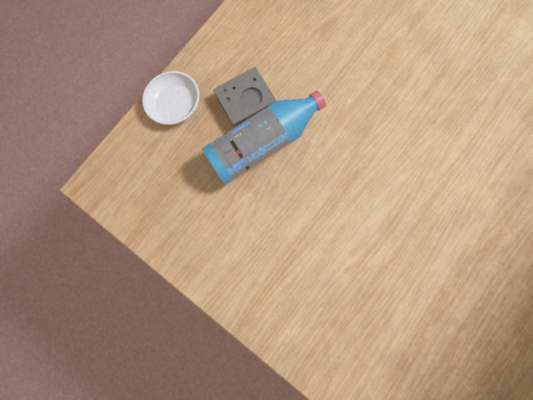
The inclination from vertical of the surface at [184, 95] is 90 deg.
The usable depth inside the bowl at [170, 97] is 0.019 m.
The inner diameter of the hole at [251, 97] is 0.037 m.
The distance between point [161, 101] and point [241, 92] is 0.145 m.
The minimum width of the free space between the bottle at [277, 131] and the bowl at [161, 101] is 0.070 m.
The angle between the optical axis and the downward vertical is 15 deg.
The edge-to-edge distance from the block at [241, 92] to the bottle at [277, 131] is 0.007 m.
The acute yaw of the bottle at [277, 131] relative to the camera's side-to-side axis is 33 deg.
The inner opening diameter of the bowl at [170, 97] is 0.093 m.
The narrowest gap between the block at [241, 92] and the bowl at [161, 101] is 0.025 m.
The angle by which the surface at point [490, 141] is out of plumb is 90 deg.
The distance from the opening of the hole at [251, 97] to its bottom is 0.006 m.
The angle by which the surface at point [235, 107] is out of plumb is 90 deg.
